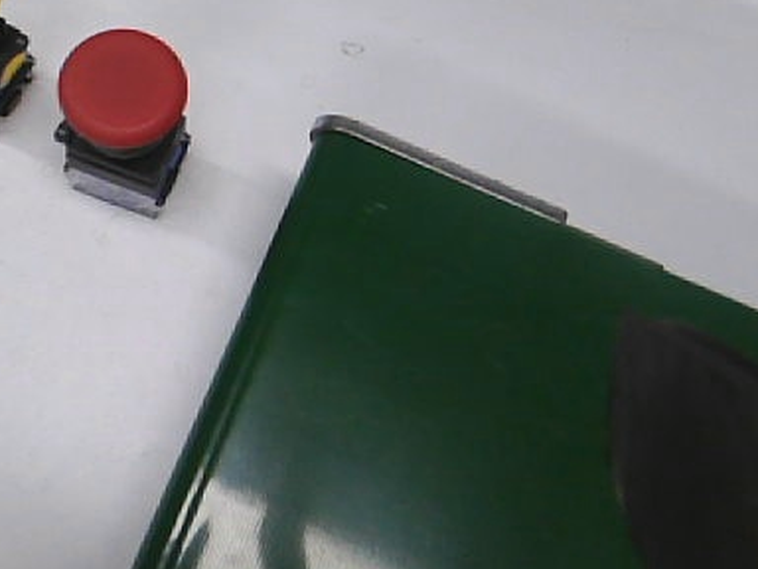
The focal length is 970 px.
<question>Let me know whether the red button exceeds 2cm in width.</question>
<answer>Yes</answer>
